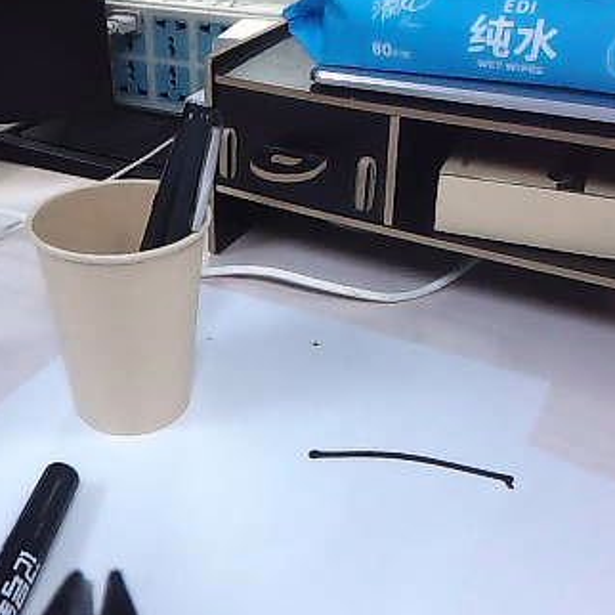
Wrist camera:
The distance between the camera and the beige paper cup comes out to 337 mm.
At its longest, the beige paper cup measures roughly 109 mm.
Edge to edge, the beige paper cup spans 61 mm.
